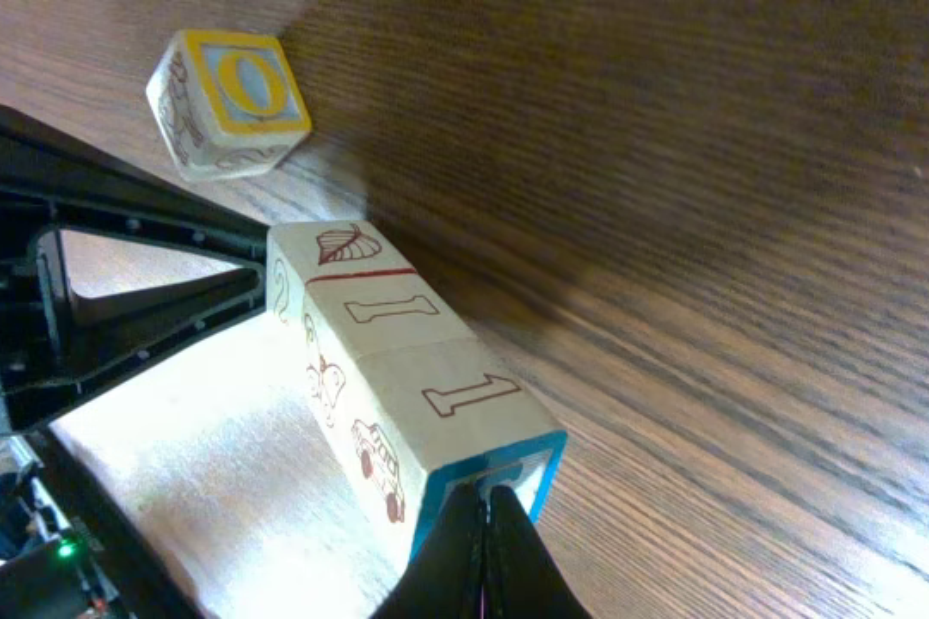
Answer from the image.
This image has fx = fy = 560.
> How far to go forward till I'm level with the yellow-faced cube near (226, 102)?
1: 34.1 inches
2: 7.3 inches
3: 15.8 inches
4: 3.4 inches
4: 3.4 inches
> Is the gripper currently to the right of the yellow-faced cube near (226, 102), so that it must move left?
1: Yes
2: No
1: Yes
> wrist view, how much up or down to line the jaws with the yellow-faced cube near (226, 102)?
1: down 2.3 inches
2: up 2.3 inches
2: up 2.3 inches
